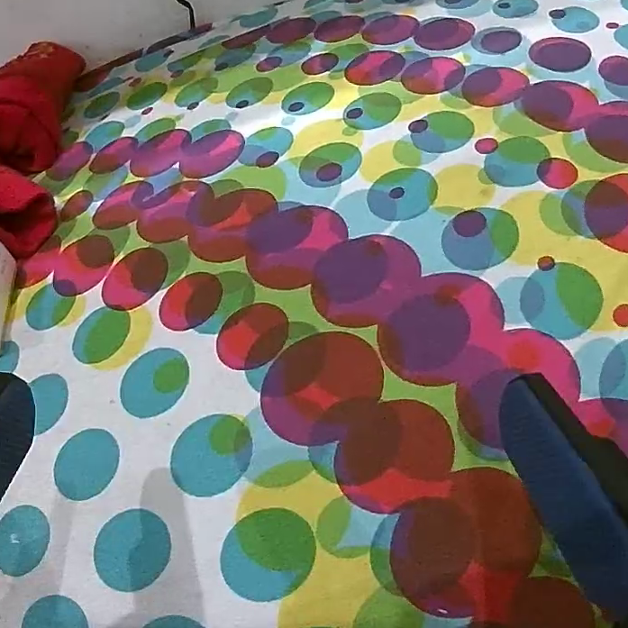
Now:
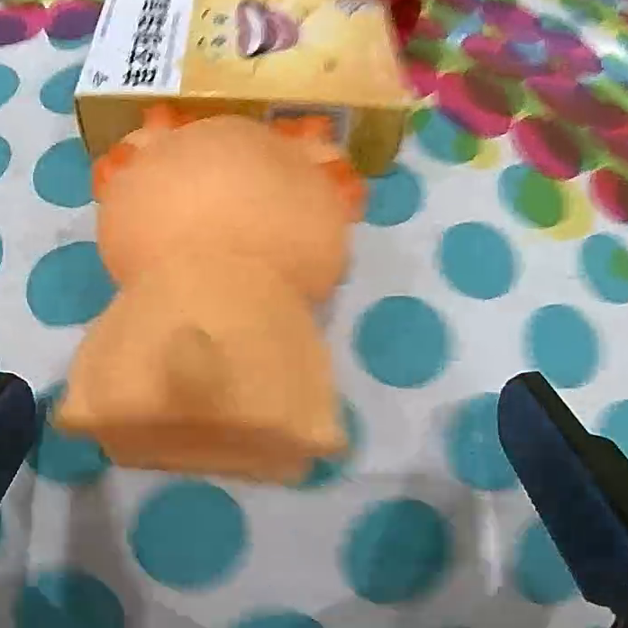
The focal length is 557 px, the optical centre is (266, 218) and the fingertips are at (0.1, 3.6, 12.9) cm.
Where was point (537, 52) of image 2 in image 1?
[168, 177]
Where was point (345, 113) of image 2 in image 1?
out of view
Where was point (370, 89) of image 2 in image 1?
out of view
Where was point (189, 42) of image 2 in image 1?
out of view
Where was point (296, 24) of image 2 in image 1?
out of view
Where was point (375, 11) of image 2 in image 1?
out of view
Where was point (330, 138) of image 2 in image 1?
out of view
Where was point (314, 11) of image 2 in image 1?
out of view
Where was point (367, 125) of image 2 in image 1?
out of view
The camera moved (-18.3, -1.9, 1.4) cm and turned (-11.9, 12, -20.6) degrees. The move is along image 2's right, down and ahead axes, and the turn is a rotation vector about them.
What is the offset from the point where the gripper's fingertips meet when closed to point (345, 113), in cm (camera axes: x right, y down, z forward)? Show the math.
Match in image 1: out of view, so can't triangulate
Estimated depth ≈ 13.7 cm
Right of the camera = (x − centre x) × depth ÷ focal length = (345 − 266) × 13.7 ÷ 557 = 1.9 cm
Down from the camera = (y − centre y) × depth ÷ focal length = (113 − 218) × 13.7 ÷ 557 = -2.6 cm
From the fingertips = (right, down, depth) − fingertips = (1.9, -2.6, 13.7) − (0.1, 3.6, 12.9) = (1.8, -6.2, 0.8) cm
Between the fingers? no
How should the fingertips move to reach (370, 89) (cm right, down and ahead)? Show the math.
Match in image 1: out of view, so can't triangulate
Estimated depth ≈ 13.8 cm
Right of the camera ≈ 2.7 cm
Down from the camera ≈ -3.3 cm
From the fingertips = (right, down, depth) − fingertips = (2.7, -3.3, 13.8) − (0.1, 3.6, 12.9) = (2.6, -6.9, 0.9) cm
Between the fingers? no
